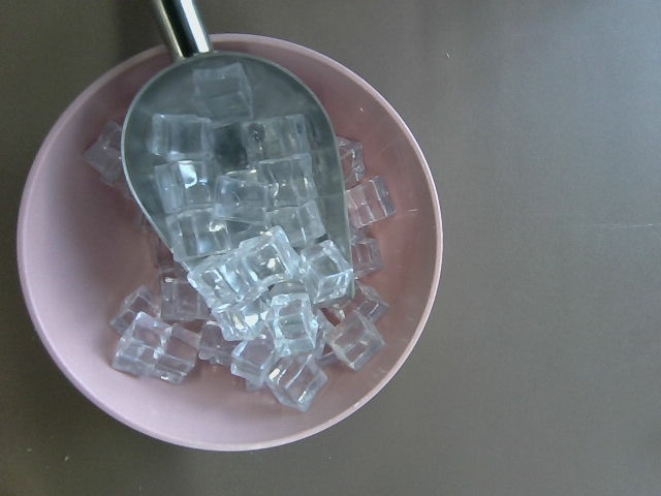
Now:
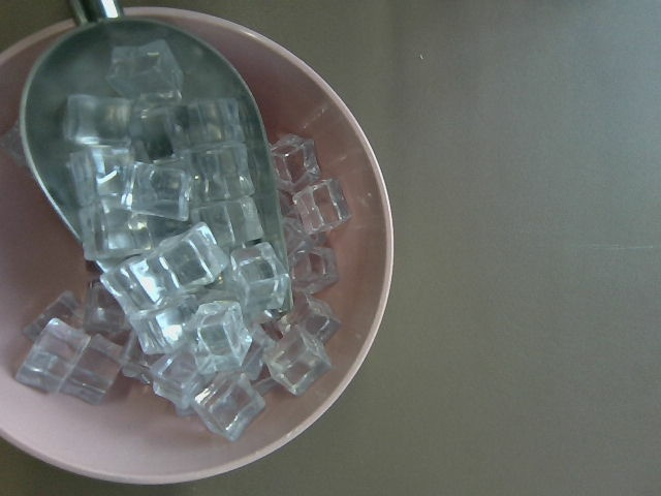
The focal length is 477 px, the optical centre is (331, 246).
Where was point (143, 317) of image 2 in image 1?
[225, 309]
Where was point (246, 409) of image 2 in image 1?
[311, 384]
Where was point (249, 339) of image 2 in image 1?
[315, 324]
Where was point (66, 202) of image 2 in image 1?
[154, 210]
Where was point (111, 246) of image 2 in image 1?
[199, 250]
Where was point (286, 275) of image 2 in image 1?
[351, 269]
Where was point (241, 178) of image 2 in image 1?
[306, 184]
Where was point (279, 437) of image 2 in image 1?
[347, 407]
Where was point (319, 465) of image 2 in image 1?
[360, 427]
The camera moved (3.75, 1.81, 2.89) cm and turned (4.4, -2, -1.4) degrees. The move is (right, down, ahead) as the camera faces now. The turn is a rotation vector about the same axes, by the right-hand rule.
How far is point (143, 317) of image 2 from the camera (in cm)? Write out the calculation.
Same point in image 1: (225, 309)
Lens distortion: small
Corrected for the turn = (225, 309) rotated by (-4.4, 2, 1.4) degrees = (239, 344)
Disparity in x = 239 - 143 = 96 px
Pixels from centre = 239 - 331 = -92 px
Depth = (focal length * move right - pixels from centre * move ahead) / disparity = (477 * 3.75 - (-92) * 2.89) / 96 = (1788.75 - (-265.88)) / 96 = 2054.63 / 96 = 21.4 cm
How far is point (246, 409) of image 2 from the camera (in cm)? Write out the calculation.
Same point in image 1: (311, 384)
Lens distortion: small
Corrected for the turn = (311, 384) rotated by (-4.4, 2, 1.4) degrees = (323, 424)
Disparity in x = 323 - 246 = 77 px
Pixels from centre = 323 - 331 = -8 px
Depth = (focal length * move right - pixels from centre * move ahead) / disparity = (477 * 3.75 - (-8) * 2.89) / 77 = (1788.75 - (-23.12)) / 77 = 1811.87 / 77 = 23.5 cm
